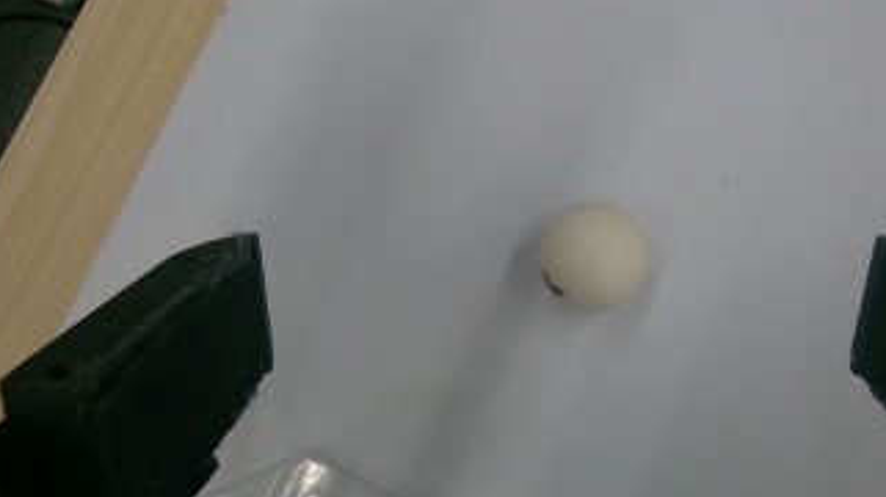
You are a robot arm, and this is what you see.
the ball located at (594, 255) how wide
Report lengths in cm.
4.1 cm or so.
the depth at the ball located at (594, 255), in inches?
About 8.3 in.
